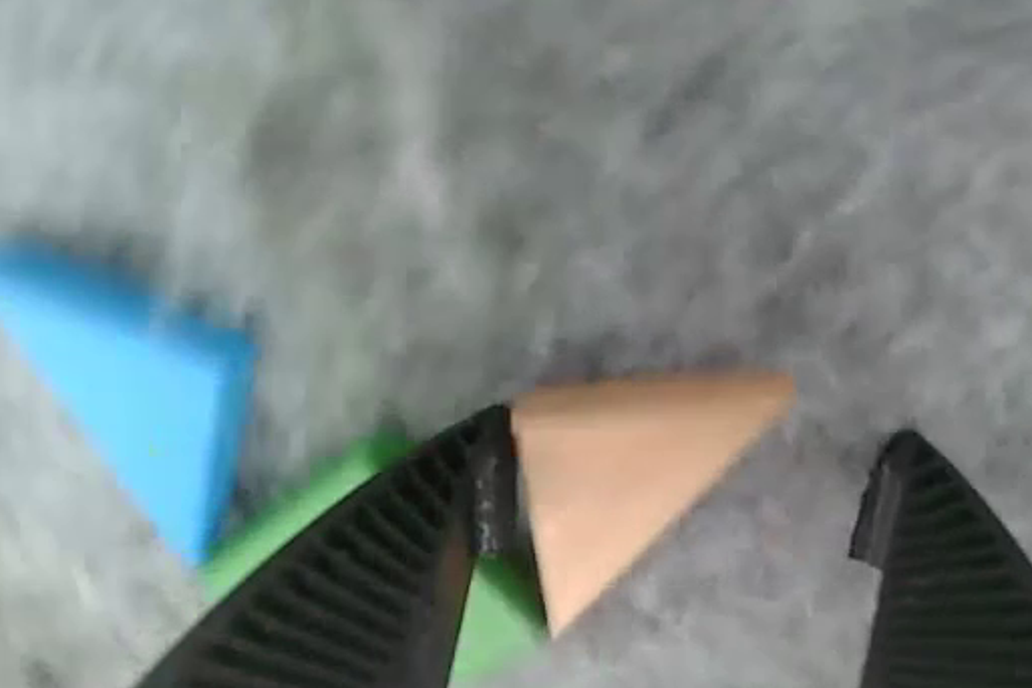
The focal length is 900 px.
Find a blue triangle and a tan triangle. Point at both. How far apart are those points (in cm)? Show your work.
Blue triangle: at (153, 381), depth ≈ 11.6 cm
Tan triangle: at (618, 455), depth ≈ 11.6 cm
Gap in the image plane ≈ 6.0 cm
Depth gap = 11.6 − 11.6 = 0.0 cm
Distance = √(gap in the image plane² + depth gap²) = √(6.0² + 0.0²) = 6.0 cm
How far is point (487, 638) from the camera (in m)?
0.129
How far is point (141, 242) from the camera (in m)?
0.116
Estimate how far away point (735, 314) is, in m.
0.114
